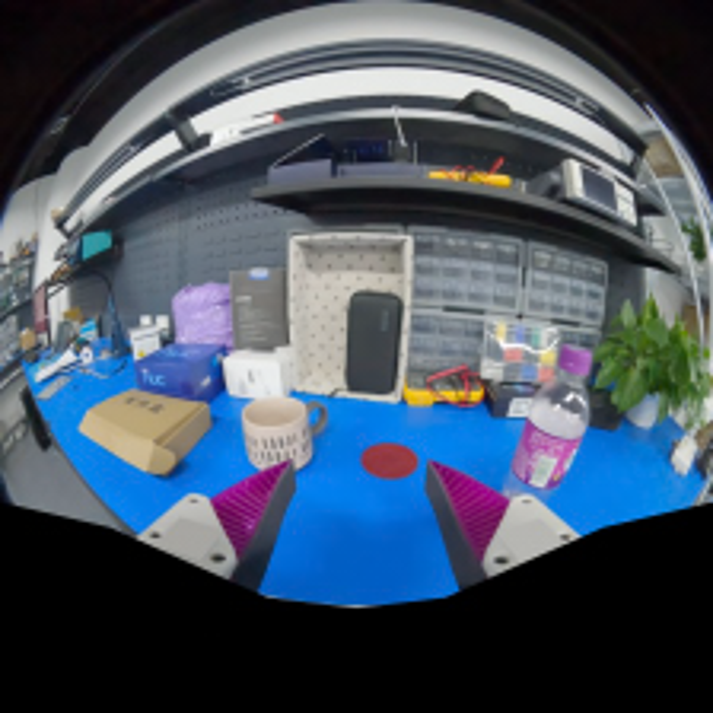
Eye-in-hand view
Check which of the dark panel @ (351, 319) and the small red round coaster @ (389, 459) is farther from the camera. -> The dark panel
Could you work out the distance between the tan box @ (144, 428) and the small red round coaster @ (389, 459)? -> 391mm
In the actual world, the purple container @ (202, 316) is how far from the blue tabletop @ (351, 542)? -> 624mm
